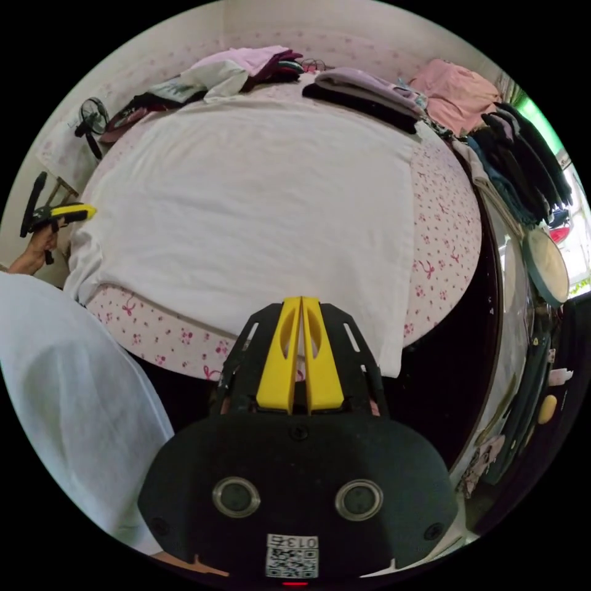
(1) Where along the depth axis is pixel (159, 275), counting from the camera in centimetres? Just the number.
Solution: 19
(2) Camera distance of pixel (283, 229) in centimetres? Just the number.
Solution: 21
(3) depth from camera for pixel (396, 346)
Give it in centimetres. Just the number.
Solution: 20
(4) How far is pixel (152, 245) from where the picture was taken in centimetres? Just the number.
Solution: 19
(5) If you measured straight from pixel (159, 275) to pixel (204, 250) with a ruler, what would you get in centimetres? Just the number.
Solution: 7
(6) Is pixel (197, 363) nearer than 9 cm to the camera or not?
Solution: No.
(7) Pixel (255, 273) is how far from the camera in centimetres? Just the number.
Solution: 20
